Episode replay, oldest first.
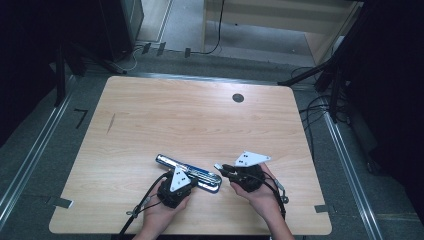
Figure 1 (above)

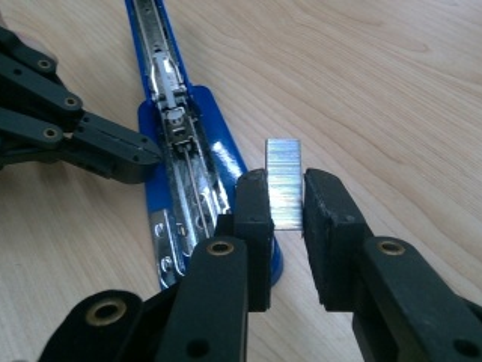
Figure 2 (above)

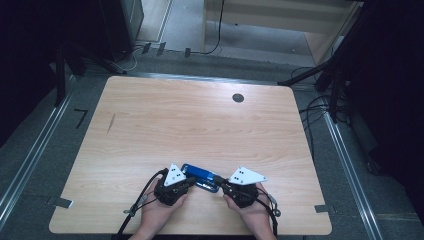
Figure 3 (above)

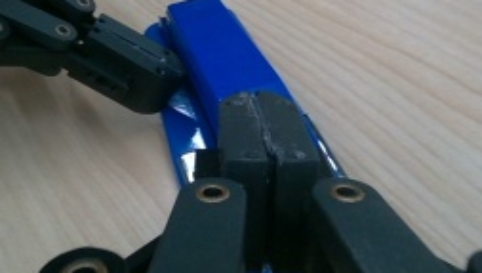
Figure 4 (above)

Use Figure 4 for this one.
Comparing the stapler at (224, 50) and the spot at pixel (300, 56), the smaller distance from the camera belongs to the stapler at (224, 50).
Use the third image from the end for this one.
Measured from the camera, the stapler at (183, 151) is 16.8 cm away.
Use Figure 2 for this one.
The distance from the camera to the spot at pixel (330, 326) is 14.3 cm.
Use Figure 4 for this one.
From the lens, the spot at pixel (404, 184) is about 16.3 cm away.
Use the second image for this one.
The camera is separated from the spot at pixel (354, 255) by 7.2 cm.
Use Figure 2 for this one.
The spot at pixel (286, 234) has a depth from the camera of 16.7 cm.
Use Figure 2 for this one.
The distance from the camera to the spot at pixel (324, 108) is 20.8 cm.
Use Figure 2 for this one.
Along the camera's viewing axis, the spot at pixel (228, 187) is 16.7 cm out.
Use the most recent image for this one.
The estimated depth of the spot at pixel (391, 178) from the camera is 16.4 cm.
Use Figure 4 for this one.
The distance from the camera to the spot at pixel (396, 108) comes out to 18.4 cm.
